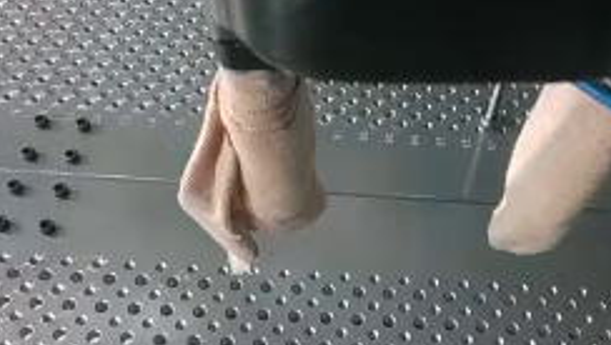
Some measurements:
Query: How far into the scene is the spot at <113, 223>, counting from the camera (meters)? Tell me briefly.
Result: Its depth is about 0.529 m.
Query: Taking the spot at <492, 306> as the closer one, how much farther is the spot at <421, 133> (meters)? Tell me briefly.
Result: The spot at <421, 133> sits 0.090 m further back.
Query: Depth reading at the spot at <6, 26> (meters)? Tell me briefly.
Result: 0.646 m from the camera.
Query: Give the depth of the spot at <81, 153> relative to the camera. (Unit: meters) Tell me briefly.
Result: Around 0.564 m.
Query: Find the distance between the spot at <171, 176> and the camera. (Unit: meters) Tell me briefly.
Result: About 0.554 m.
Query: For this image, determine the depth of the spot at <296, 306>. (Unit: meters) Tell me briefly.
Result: It's about 0.493 m away.
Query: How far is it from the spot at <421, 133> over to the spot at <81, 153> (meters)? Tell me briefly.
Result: Roughly 0.251 m.
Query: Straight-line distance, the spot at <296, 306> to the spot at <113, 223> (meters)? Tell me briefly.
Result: I get 0.138 m.
